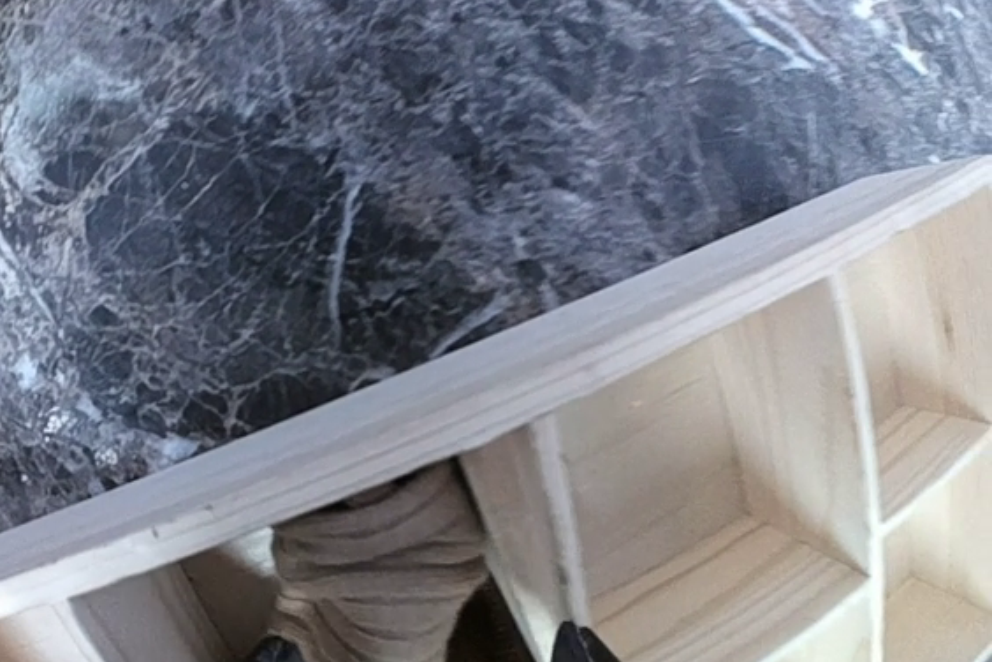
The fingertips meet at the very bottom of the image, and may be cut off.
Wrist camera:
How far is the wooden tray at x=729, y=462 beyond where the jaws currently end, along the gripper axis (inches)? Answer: About 2.4 inches.
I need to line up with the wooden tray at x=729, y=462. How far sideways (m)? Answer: 0.085 metres right.
